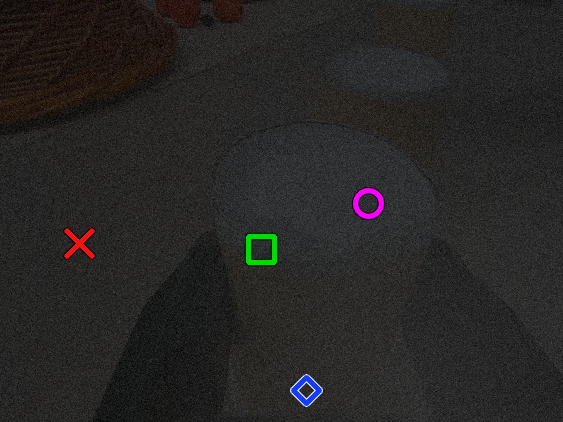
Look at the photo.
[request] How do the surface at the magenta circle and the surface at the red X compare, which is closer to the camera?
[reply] the surface at the magenta circle
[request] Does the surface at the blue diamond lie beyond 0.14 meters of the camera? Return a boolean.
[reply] false
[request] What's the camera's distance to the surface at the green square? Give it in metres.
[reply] about 0.062 meters
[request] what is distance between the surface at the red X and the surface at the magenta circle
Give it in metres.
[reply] about 0.163 meters
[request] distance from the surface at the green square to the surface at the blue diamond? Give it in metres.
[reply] about 0.038 meters
